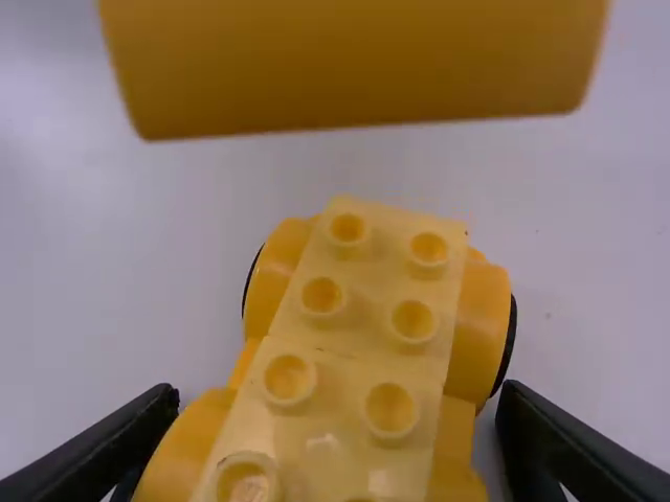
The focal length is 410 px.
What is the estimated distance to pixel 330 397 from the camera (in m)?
0.062

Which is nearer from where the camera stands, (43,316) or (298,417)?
(298,417)

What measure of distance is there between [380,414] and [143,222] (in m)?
0.111

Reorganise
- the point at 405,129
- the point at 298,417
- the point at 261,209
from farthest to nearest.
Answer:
the point at 405,129
the point at 261,209
the point at 298,417

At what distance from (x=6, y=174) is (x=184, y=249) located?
0.277 feet

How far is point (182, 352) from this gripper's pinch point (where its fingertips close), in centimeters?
4.6

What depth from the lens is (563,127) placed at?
0.171 m

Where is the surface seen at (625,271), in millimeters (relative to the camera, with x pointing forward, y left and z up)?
(126, -90, -5)

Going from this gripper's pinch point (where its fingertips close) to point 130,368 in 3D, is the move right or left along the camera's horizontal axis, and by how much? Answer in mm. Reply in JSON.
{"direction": "left", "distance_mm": 55}

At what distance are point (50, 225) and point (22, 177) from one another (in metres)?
0.032

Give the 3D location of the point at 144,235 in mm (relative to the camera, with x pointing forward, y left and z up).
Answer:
(135, 63, 7)

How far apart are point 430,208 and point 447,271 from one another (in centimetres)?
6.9

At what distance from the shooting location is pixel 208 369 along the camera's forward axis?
0.352ft

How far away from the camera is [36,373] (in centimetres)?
10.7

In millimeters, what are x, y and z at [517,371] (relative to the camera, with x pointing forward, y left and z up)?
(107, -48, -30)

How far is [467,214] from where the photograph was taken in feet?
0.460

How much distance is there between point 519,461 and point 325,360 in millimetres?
51

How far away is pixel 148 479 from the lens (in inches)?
2.46

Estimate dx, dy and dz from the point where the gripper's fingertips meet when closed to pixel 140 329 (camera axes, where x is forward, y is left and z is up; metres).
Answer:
(0.020, 0.055, 0.014)

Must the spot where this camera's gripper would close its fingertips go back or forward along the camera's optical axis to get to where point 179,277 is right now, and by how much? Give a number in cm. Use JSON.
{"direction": "forward", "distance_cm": 3.0}

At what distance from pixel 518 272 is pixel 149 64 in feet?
0.408

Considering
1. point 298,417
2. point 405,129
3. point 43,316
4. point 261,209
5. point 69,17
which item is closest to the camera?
point 298,417

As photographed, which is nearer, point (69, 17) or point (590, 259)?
point (590, 259)

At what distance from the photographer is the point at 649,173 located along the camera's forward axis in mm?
154

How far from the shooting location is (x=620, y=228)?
137mm

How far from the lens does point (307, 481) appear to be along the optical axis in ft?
0.179

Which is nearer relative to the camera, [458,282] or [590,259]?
[458,282]
